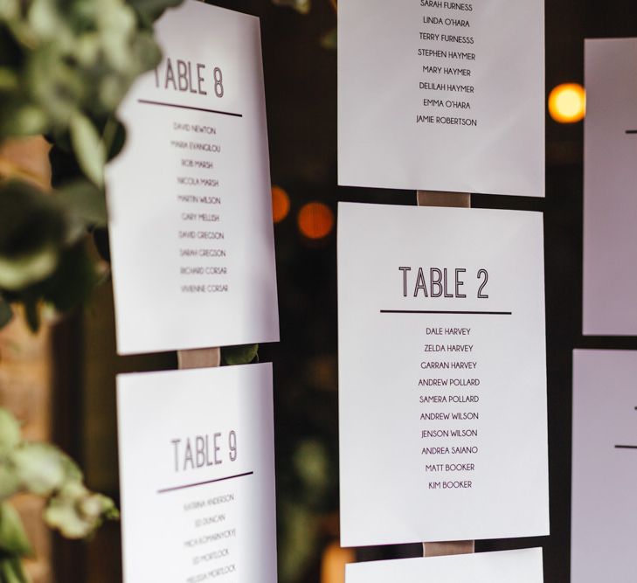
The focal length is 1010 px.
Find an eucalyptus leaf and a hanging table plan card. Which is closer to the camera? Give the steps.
Eucalyptus leaf: at (88, 148), depth ≈ 52.6 cm
Hanging table plan card: at (440, 373), depth ≈ 69.0 cm
Compare the depths: 52.6 < 69.0
Answer: eucalyptus leaf
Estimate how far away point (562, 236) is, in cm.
73.1
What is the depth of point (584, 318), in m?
0.73
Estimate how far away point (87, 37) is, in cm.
51.4
